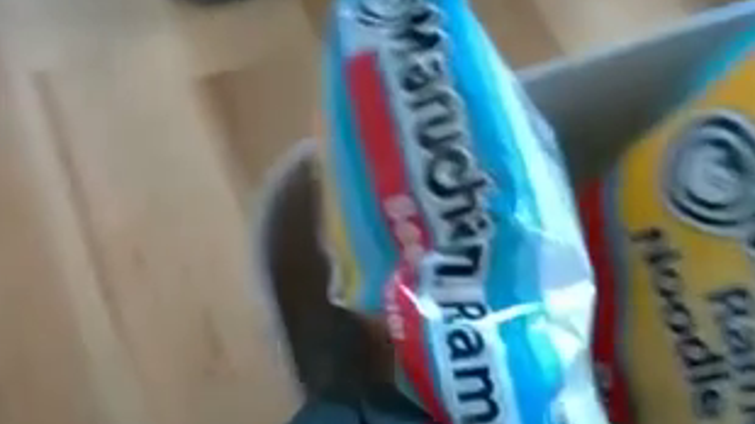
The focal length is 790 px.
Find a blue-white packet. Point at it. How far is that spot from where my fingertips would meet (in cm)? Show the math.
Where the fingertips would meet: at (371, 411), depth ≈ 10.9 cm
Blue-white packet: at (437, 276), depth ≈ 10.1 cm
Ahead = object depth − fingertip depth = 10.1 − 10.9 = -0.8 cm
Right of the fingertips ≈ 0.8 cm
Down from the fingertips ≈ -1.8 cm
Distance = √(ahead² + right² + down²) = √((-0.8)² + 0.8² + (-1.8)²) = 2.1 cm
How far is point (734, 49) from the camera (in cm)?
13.8
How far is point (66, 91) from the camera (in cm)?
25.1
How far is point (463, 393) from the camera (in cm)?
9.4
